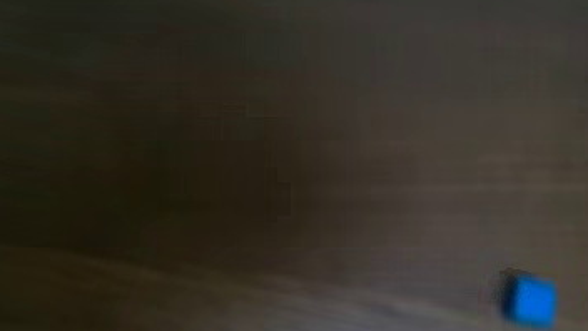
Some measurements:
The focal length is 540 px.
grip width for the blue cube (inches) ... 1.4
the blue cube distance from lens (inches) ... 15.1
